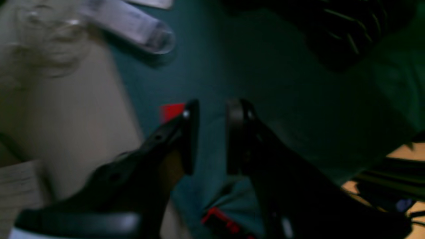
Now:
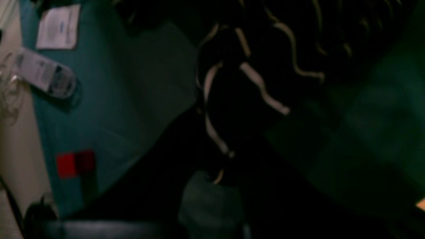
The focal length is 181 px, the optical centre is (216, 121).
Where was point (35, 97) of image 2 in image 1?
[114, 49]
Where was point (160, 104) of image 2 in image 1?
[259, 71]
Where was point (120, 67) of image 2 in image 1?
[222, 35]
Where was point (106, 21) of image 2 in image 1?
out of view
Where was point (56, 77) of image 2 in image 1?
[155, 32]
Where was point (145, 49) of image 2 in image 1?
[248, 25]
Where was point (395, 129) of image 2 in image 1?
[400, 97]
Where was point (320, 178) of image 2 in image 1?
[365, 125]
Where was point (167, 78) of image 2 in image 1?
[266, 51]
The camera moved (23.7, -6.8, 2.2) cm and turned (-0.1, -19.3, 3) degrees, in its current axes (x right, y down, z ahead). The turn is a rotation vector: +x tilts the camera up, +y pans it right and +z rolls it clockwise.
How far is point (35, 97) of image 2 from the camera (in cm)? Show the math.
Match in image 1: (114, 49)
Lens distortion: small
With the camera's turn undone = (114, 49) rotated by (0.1, 19.3, -3) degrees = (181, 60)
Shift in x = 181 - 35 = 146 px
Pixels from centre = 181 - 216 = -35 px
Depth = (focal length * move right - pixels from centre * move ahead) / shift = (181 * 23.7 - (-35) * 2.2) / 146 = (4289.7 - (-77)) / 146 = 4366.7 / 146 = 29.9 cm
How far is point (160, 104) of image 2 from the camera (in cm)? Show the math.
Match in image 1: (259, 71)
Lens distortion: small
With the camera's turn undone = (259, 71) rotated by (0.1, 19.3, -3) degrees = (329, 59)
Shift in x = 329 - 160 = 169 px
Pixels from centre = 329 - 216 = 113 px
Depth = (focal length * move right - pixels from centre * move ahead) / shift = (181 * 23.7 - 113 * 2.2) / 169 = (4289.7 - 248.6) / 169 = 4041.1 / 169 = 23.9 cm
